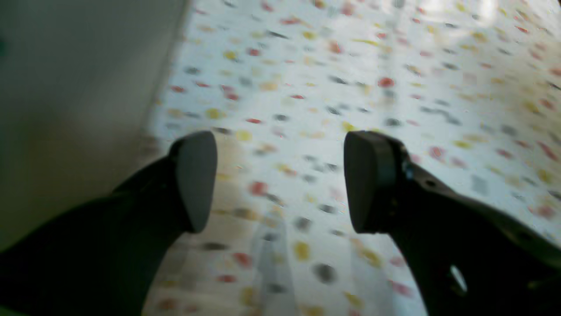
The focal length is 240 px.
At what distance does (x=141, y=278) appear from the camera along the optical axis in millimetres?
69

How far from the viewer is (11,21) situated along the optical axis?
271mm

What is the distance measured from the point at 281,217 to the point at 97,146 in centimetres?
18.6

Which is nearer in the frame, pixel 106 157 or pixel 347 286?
pixel 347 286

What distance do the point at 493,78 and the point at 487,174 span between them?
0.360 ft

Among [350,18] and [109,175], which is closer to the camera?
[109,175]

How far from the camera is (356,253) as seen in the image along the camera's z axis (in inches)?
7.59

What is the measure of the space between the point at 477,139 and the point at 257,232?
0.22 meters

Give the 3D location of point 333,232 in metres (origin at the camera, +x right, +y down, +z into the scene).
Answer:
(0.041, 0.060, 0.199)

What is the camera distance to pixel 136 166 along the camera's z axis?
0.678 feet

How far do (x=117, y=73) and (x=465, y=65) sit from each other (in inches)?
14.53

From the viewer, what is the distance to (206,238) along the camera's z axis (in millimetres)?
198

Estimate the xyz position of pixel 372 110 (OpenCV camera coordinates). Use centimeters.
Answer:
(8.7, -4.9, 23.5)

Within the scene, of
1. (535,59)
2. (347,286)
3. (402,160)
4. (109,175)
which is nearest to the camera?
(402,160)

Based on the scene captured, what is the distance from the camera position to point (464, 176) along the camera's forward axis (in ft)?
0.70

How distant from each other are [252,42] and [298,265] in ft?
0.76

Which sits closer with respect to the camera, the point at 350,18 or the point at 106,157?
the point at 106,157

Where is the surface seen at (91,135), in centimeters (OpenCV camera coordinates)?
(-18.6, -2.4, 22.8)

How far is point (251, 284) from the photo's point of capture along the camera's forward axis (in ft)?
0.61

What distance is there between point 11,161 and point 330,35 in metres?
0.34

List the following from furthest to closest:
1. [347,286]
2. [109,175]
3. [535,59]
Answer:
[535,59] > [109,175] > [347,286]

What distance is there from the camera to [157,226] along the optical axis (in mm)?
75

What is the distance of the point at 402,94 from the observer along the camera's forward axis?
0.789 ft
